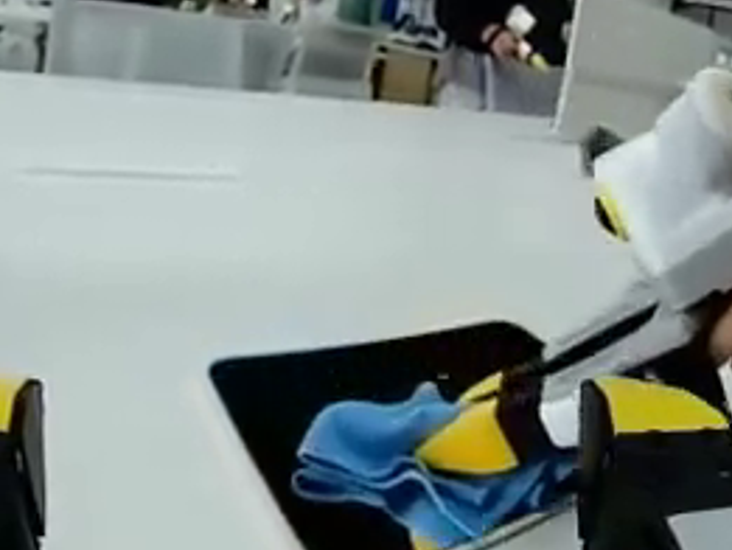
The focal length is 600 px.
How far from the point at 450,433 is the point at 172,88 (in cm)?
104.5

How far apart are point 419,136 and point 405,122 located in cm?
15.5

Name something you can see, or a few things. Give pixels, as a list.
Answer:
- mirror (351, 408)

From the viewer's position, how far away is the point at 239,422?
0.939 ft

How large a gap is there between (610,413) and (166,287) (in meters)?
0.34

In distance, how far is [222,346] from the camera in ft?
1.15

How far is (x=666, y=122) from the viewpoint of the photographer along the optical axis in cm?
19.7

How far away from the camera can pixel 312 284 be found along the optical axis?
0.45 m

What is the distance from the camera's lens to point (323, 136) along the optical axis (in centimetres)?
94.2

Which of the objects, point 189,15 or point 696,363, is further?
point 189,15

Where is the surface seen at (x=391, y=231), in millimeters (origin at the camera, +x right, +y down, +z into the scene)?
(25, -43, 589)

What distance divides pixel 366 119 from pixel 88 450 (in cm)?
102.6

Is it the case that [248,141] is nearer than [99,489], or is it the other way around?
[99,489]

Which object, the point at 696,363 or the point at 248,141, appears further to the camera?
the point at 248,141

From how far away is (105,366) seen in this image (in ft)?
0.99

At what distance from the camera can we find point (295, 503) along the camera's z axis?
0.24 m

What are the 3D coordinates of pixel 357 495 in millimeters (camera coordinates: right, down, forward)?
(-2, 101, 257)

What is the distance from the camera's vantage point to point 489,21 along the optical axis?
1.60 m
